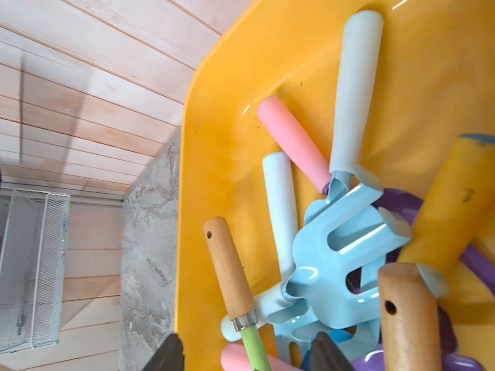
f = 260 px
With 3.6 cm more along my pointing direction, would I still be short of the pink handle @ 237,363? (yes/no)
Yes.

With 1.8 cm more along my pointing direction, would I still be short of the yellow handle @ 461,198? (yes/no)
Yes.

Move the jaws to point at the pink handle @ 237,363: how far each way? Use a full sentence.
The alignment correction needed for the pink handle @ 237,363 in the gripper frame is 1.1 cm to the left and 13.6 cm down.

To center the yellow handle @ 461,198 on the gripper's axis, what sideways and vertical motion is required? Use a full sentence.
The in-plane displacement between the gripper axis and the yellow handle @ 461,198 amounts to 9.6 cm to the right and 3.7 cm up.

